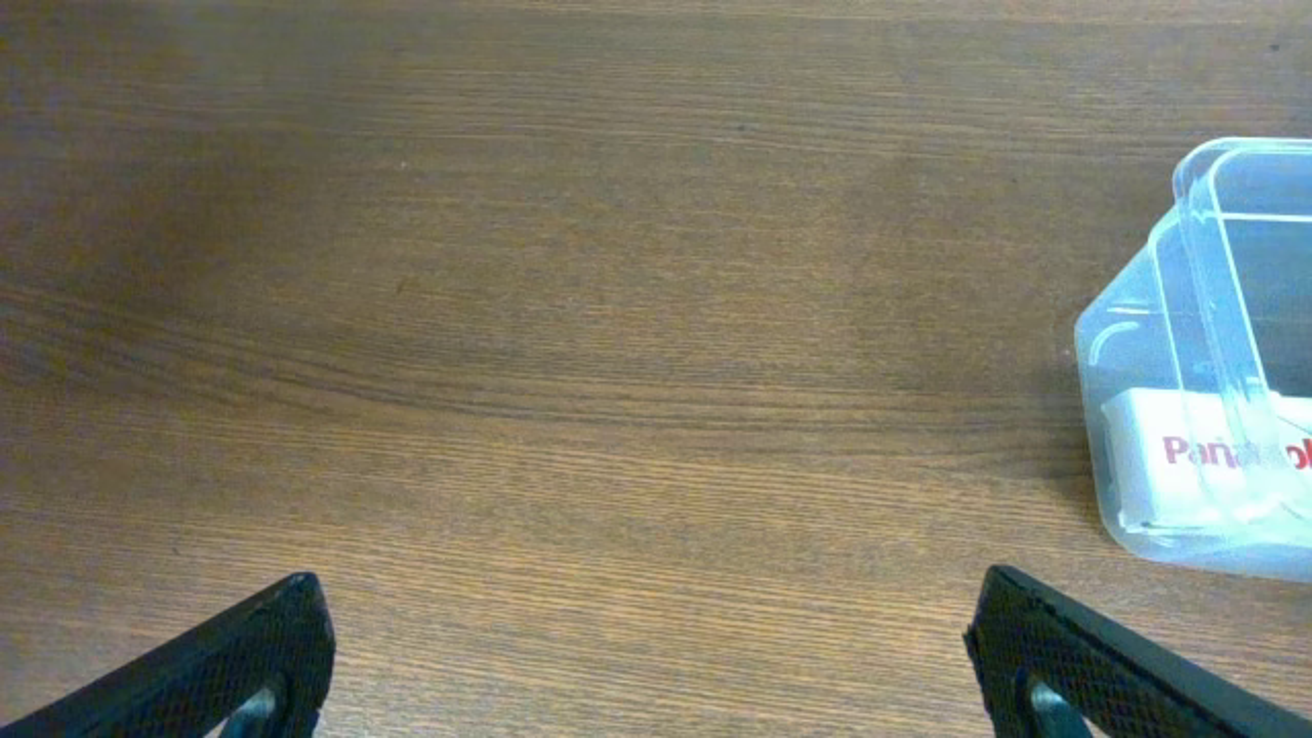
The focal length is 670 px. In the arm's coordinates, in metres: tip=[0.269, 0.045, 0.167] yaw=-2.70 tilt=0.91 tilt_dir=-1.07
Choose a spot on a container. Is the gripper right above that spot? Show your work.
Container: pixel (1173, 429)
Going straight down, the gripper lands at: (687, 660)
Offset right in the picture ≈ 0.188 m
Offset up in the picture ≈ 0.080 m
Picture right, in the arm's axes = (cos(yaw), sin(yaw)) = (cos(-2.70), sin(-2.70)) = (-0.904, -0.427)
Picture up, in the arm's axes = (-sin(yaw), cos(yaw)) = (0.427, -0.904)
Move = offset right * picture right + offset up * picture up = 0.188 * (-0.904, -0.427) + 0.080 * (0.427, -0.904) = (-0.136, -0.153) m
New position = tip + move = (0.269, 0.045) + (-0.136, -0.153) = (0.133, -0.108) m
Length of the move = sqrt((-0.136)^2 + (-0.153)^2) = 0.205 m
Lined up (within 0.02 m)? 0.205 >= 0.02, so no
